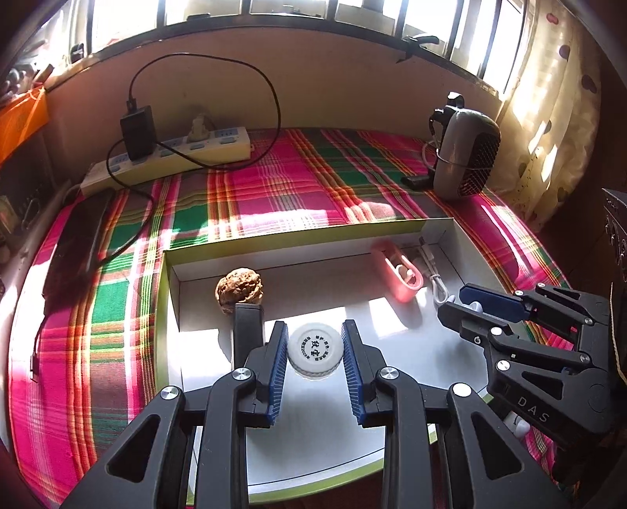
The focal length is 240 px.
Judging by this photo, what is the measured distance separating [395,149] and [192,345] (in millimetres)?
431

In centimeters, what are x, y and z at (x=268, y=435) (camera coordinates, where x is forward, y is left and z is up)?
(10.8, 2.5, -9.3)

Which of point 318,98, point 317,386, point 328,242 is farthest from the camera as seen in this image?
point 318,98

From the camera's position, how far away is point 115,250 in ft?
0.564

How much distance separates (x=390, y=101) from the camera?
1.266ft

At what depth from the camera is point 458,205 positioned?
0.293m

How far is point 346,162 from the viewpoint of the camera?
1.044 feet

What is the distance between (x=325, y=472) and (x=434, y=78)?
0.623 meters

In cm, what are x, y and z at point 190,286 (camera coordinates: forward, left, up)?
(15.8, 8.9, -1.5)

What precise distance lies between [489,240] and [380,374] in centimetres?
27.9

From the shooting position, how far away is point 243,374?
7.7cm

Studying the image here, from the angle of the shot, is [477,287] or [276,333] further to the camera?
[477,287]

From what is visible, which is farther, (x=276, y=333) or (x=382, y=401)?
(x=276, y=333)

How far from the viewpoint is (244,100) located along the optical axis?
324 mm

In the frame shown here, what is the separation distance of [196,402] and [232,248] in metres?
0.104

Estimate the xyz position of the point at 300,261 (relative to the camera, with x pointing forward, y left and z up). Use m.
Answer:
(0.181, 0.010, 0.003)

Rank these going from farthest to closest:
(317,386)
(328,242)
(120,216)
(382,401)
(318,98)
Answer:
(318,98) → (120,216) → (328,242) → (317,386) → (382,401)

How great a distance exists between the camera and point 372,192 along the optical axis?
0.273m

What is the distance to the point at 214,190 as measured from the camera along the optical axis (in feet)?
0.784

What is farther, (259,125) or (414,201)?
(259,125)

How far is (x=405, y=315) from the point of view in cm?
16.8

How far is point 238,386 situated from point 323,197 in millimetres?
215

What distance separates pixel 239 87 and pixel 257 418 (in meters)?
0.428
